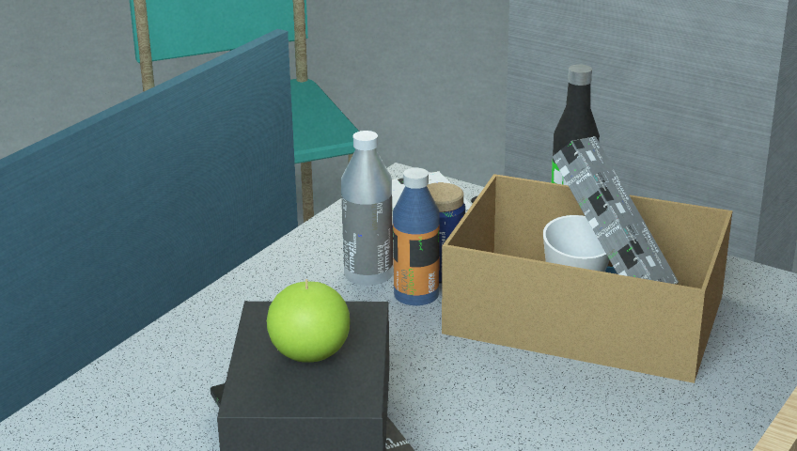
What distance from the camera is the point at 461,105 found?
14.216 ft

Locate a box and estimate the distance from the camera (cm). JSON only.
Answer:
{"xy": [612, 211], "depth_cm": 152.9}

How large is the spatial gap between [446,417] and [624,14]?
1558mm

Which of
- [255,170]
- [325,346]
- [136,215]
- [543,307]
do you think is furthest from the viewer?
[255,170]

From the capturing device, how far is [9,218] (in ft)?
5.459

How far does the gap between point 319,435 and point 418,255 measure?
1.297ft

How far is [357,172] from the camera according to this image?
1636mm

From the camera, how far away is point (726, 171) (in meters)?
2.819

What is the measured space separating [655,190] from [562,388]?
1.509m

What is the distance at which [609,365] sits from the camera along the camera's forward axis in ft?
5.030

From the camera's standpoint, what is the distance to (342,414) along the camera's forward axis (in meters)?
1.269

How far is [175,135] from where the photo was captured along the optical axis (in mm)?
1888

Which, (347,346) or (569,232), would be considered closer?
(347,346)

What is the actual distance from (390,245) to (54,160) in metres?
0.440

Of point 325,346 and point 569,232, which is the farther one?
point 569,232

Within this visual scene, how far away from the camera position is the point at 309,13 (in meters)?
5.137

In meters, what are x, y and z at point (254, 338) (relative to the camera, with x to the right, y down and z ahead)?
(-0.149, 0.117, 1.387)

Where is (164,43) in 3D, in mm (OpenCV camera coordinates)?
(-551, -427, 3145)
